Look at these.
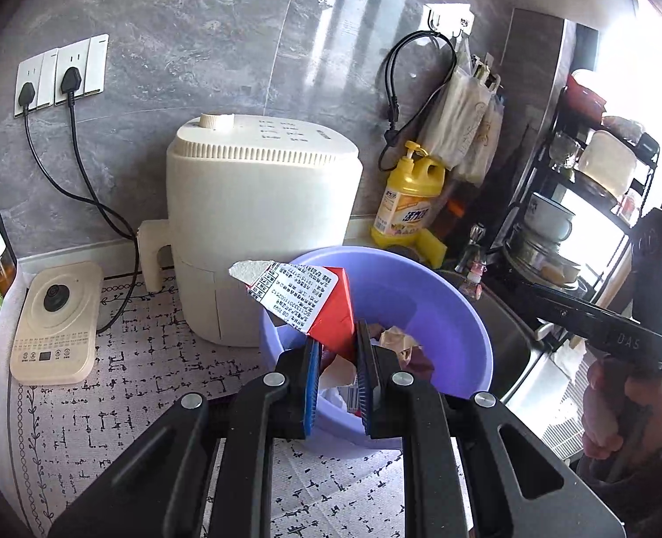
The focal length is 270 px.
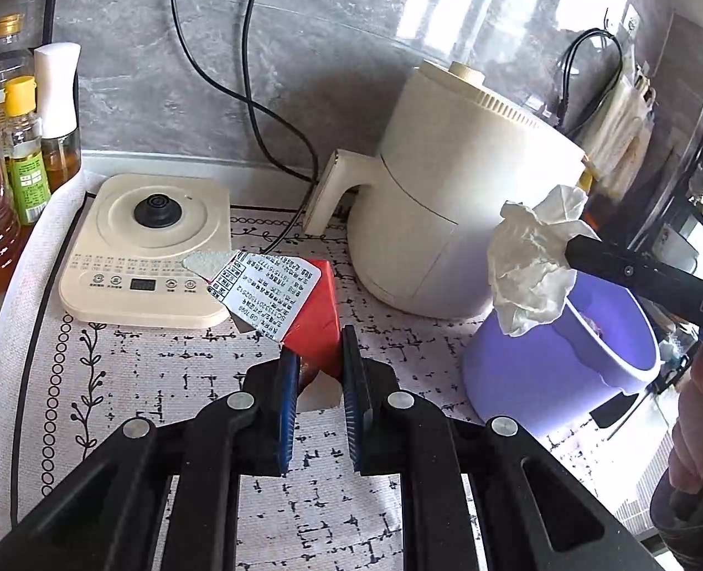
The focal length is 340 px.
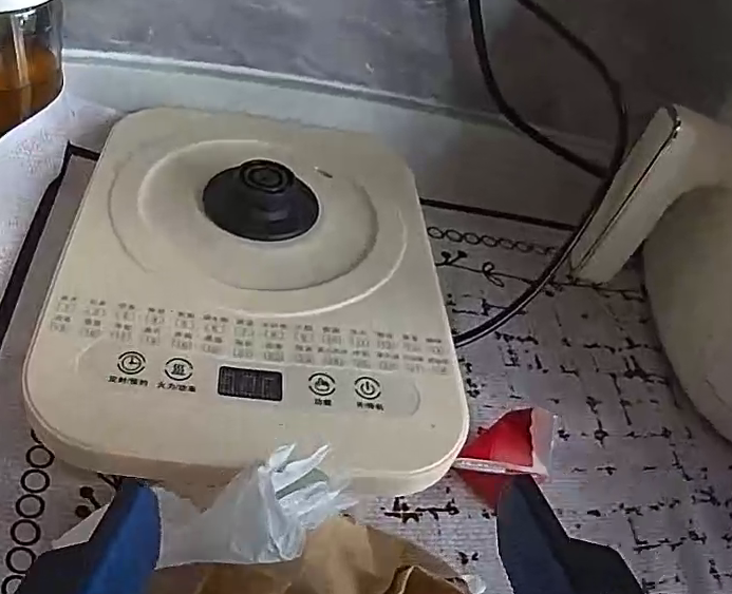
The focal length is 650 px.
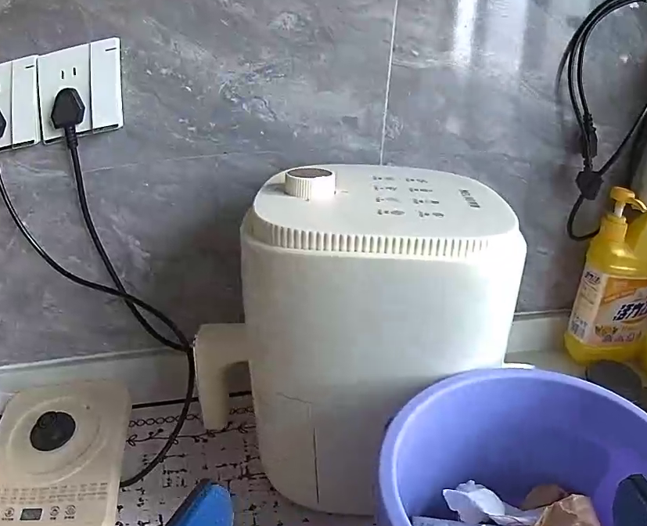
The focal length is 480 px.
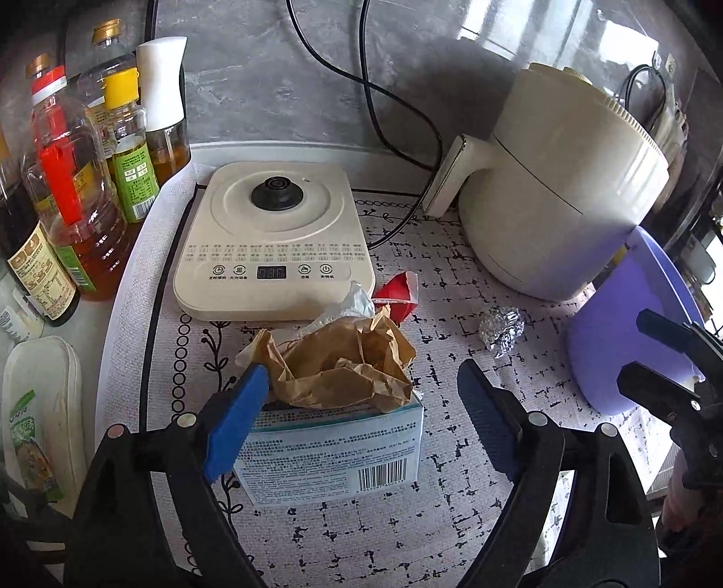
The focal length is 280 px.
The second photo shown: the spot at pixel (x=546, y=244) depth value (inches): 5.9
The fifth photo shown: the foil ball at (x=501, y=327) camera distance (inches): 8.6
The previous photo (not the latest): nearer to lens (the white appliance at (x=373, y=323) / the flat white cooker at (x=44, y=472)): white appliance
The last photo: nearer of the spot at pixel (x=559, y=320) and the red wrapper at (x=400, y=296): red wrapper at (x=400, y=296)
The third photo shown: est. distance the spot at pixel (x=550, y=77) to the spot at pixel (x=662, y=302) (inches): 6.0
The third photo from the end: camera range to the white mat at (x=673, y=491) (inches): 11.2
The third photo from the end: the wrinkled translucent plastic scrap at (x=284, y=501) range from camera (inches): 6.2
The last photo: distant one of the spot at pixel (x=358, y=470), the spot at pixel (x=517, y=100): spot at pixel (x=517, y=100)
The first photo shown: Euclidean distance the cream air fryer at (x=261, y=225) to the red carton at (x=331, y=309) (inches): 5.6
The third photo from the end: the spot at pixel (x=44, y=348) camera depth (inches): 8.6
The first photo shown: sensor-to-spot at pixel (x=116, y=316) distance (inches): 11.3
